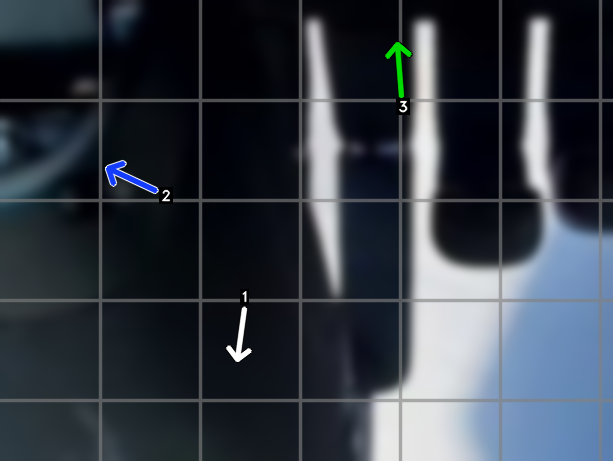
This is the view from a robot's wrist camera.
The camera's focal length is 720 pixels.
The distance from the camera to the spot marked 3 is 11.7 cm.
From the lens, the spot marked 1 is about 6.2 cm away.
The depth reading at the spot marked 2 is 5.1 cm.
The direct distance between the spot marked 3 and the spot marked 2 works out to 7.6 cm.
